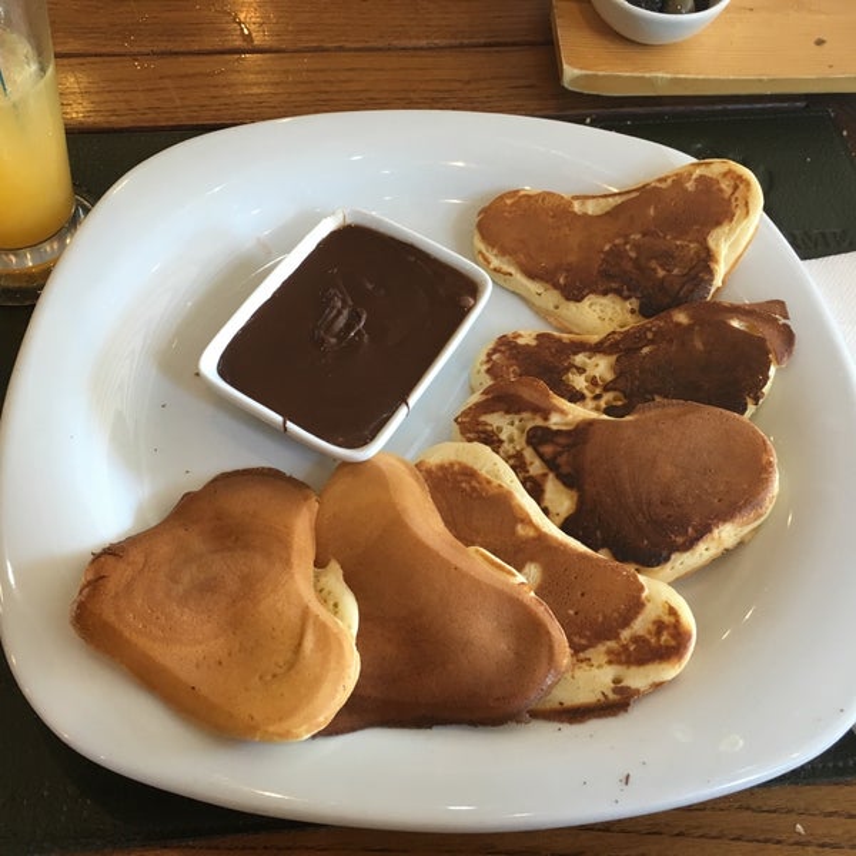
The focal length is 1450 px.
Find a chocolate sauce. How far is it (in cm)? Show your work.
Position in the image: (348, 333)
Endpoints: (254, 398), (445, 264)
Size in pixels = √((445 - 254)² + (398 - 264)²) = 233 px
True size ≈ 7.7 cm
Distance = focal length × true size / size in pixels = 1450 × 7.7 / 233 = 47.9 cm
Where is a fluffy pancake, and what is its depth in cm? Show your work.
Position in the image: (632, 472)
Endpoints: (455, 421), (766, 512)
Size in pixels = √((766 - 455)² + (512 - 421)²) = 324 px
True size ≈ 10.2 cm
Distance = focal length × true size / size in pixels = 1450 × 10.2 / 324 = 45.6 cm
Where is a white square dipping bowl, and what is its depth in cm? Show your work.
Position in the image: (281, 283)
Endpoints: (233, 403), (458, 254)
Size in pixels = √((458 - 233)² + (403 - 254)²) = 270 px
True size ≈ 8.9 cm
Distance = focal length × true size / size in pixels = 1450 × 8.9 / 270 = 47.8 cm
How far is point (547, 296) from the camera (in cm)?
51.1
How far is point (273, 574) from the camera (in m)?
0.423
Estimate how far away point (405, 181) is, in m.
0.536
